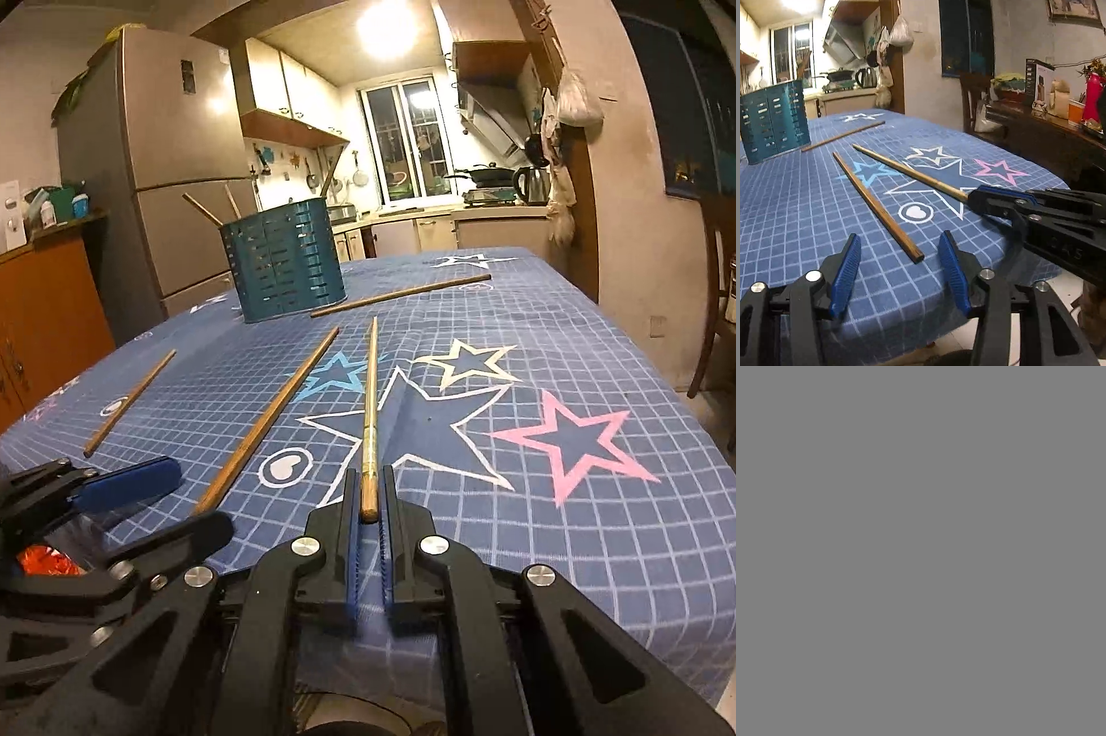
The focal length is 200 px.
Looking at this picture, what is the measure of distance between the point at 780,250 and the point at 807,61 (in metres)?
3.699

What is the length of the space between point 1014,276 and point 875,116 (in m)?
0.569

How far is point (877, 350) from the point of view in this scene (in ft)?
0.279

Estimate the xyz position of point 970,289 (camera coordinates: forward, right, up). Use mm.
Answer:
(70, 20, -43)

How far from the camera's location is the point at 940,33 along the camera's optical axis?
4.194 feet

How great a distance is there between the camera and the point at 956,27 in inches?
53.70

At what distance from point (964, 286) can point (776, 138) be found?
0.386 m

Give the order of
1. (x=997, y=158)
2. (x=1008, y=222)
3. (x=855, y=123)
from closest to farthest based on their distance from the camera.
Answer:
1. (x=1008, y=222)
2. (x=997, y=158)
3. (x=855, y=123)

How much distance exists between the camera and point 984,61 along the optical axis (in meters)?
1.741

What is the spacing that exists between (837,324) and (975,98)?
1.914 metres

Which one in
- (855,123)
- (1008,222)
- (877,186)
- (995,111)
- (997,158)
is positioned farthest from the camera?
(995,111)

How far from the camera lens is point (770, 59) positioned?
1996mm

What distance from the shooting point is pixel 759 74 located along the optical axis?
1.959 m

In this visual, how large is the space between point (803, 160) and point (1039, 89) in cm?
139.3

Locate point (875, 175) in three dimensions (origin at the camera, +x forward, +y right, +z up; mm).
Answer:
(219, -53, 9)

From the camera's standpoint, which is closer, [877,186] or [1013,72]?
[877,186]

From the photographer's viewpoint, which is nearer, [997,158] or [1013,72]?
[997,158]

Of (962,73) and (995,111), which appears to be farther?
(962,73)

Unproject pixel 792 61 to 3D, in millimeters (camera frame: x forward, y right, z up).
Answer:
(2297, -2133, 2150)

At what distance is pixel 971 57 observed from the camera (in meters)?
1.620

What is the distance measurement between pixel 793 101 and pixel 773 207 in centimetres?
24.1

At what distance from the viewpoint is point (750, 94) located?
0.717 feet

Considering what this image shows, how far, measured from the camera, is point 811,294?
0.058 meters
